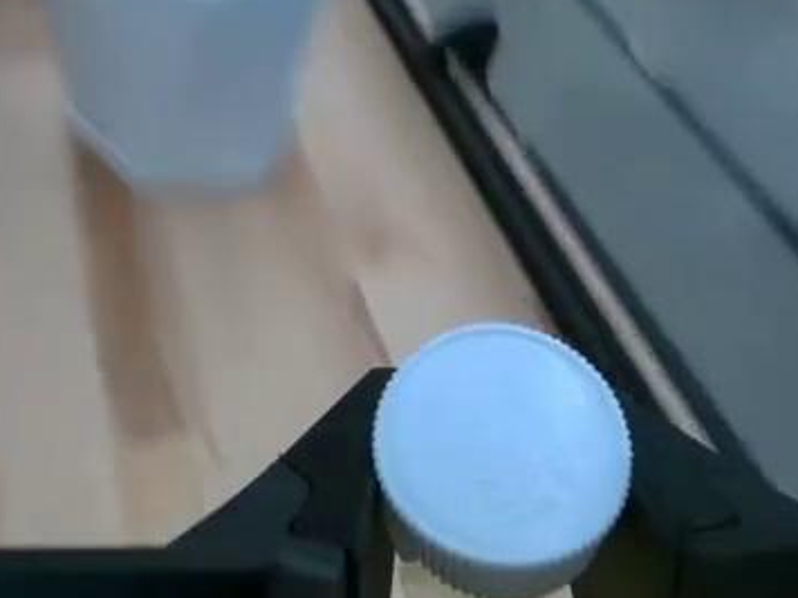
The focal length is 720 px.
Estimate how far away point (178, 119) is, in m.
0.355
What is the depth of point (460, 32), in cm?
50.8
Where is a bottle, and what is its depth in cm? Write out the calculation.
Position in the image: (503, 455)
Edge pixels: (430, 573), (566, 343)
Size in the image = √((566 - 430)² + (573 - 343)²) = 267 px
Actual size ≈ 2.7 cm
Distance from the camera = focal length × actual size / size in the image = 720 × 2.7 / 267 = 7.3 cm
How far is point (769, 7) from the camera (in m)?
2.684
